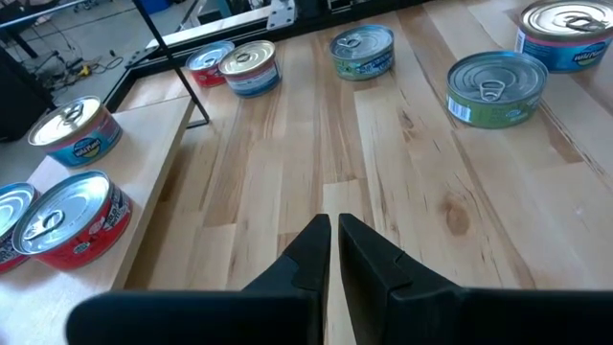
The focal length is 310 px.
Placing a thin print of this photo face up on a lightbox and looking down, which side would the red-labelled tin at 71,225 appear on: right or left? left
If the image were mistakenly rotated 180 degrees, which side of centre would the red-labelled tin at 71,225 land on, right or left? right
